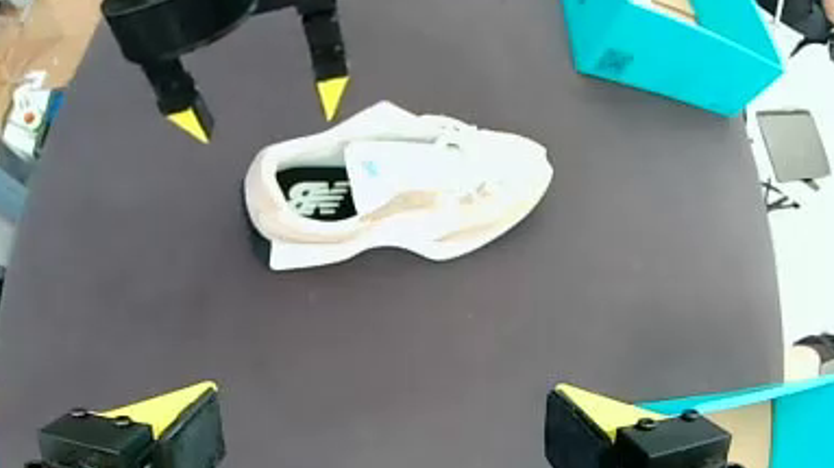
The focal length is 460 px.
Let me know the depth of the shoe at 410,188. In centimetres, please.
about 37 centimetres
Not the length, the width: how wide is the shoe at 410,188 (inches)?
about 5 inches
